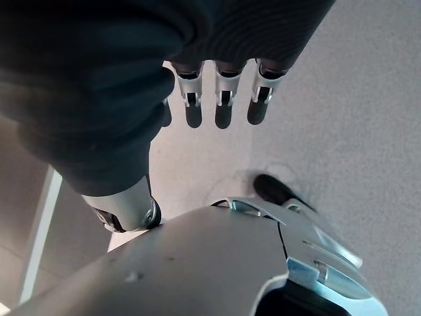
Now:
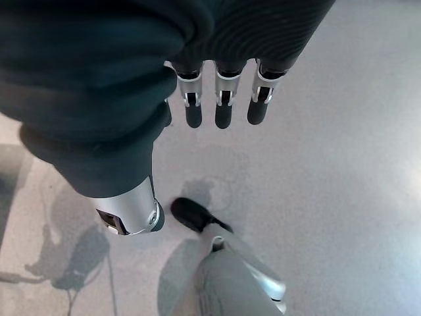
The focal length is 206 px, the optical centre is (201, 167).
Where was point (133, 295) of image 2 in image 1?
hidden
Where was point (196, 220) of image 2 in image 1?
[278, 196]
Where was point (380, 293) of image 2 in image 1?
out of view
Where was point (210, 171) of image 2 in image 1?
[299, 151]
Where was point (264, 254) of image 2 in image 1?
[352, 247]
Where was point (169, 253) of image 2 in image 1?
hidden
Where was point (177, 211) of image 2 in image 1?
[259, 187]
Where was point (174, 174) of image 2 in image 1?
[259, 151]
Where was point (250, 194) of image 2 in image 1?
[344, 181]
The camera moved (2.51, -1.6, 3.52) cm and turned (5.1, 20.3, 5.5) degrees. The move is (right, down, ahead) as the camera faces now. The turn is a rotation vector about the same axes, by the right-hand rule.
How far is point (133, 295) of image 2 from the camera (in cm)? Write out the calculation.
Match in image 1: hidden, so can't triangulate
Depth by eye ≈ 55.1 cm
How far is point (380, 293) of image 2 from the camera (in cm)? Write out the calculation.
Match in image 1: out of view, so can't triangulate
Depth by eye ≈ 59.2 cm
